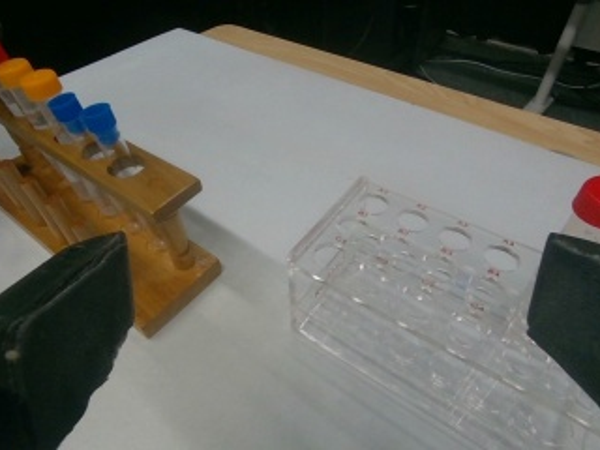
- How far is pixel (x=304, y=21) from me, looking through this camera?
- 1.56 m
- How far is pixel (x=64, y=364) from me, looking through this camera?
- 0.06 m
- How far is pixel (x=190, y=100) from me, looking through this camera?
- 0.47 m
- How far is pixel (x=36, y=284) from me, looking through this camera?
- 0.06 m
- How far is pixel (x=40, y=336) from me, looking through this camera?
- 0.05 m
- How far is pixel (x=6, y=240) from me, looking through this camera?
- 0.31 m
